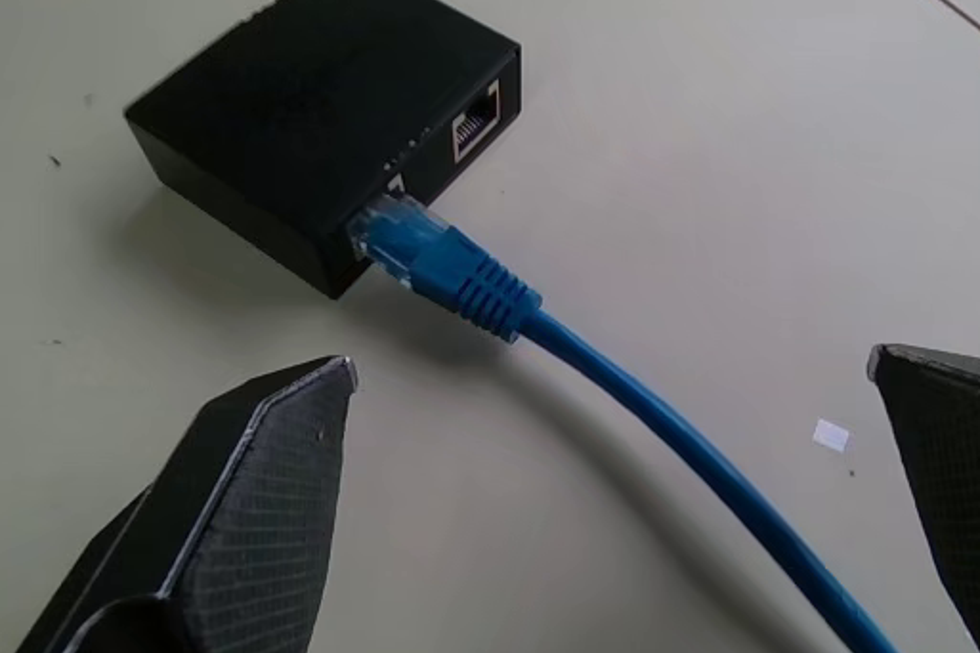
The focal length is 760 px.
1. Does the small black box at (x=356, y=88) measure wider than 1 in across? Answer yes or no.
Yes.
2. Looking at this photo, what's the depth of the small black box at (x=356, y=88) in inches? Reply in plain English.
The camera is separated from the small black box at (x=356, y=88) by 6.1 in.
